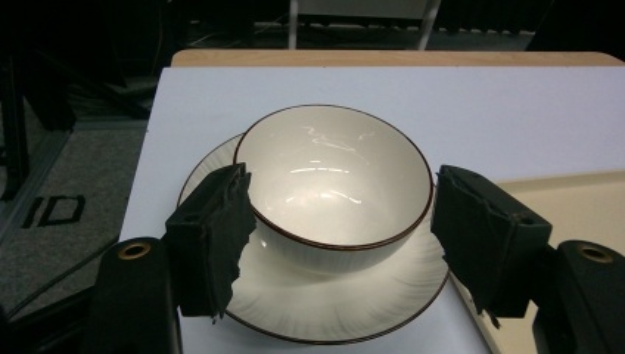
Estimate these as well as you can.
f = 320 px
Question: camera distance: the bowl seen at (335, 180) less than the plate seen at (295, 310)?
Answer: no

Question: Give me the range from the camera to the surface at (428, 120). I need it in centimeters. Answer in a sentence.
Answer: From the lens, the surface at (428, 120) is about 36 cm away.

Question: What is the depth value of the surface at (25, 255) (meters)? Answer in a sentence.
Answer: Looking through the camera, the surface at (25, 255) is about 0.90 m away.

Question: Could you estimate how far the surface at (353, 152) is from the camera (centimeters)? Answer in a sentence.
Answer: The camera sees the surface at (353, 152) at a depth of 24 cm.

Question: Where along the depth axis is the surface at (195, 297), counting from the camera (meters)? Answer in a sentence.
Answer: Measured from the camera, the surface at (195, 297) is 0.07 m away.

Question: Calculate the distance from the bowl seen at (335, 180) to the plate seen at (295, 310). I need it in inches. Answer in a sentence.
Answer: The distance from the bowl seen at (335, 180) to the plate seen at (295, 310) is 4 in.

